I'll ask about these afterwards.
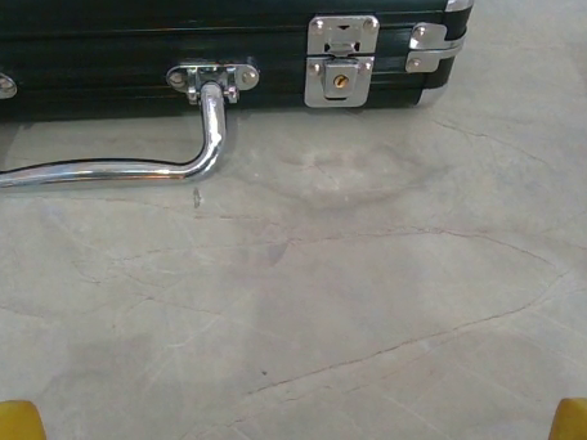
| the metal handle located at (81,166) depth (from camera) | 19 centimetres |
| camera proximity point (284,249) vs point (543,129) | point (284,249) |
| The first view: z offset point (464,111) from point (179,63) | 4 centimetres |
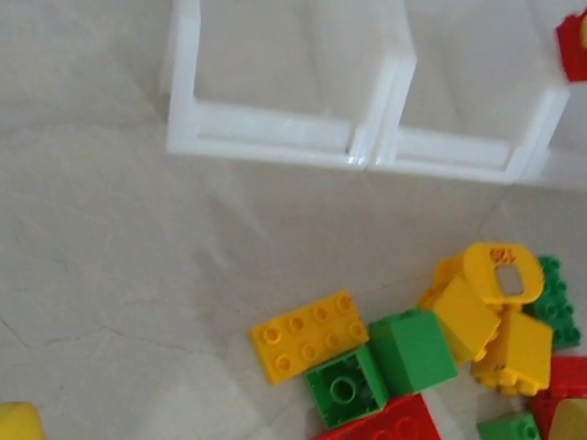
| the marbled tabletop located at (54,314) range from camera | 24 centimetres |
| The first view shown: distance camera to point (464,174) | 21 centimetres |
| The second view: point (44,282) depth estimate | 24 centimetres |
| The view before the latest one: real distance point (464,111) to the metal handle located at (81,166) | 17 centimetres |
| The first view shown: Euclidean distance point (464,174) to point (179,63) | 12 centimetres |
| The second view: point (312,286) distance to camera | 30 centimetres |
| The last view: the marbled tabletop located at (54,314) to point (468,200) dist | 28 centimetres |
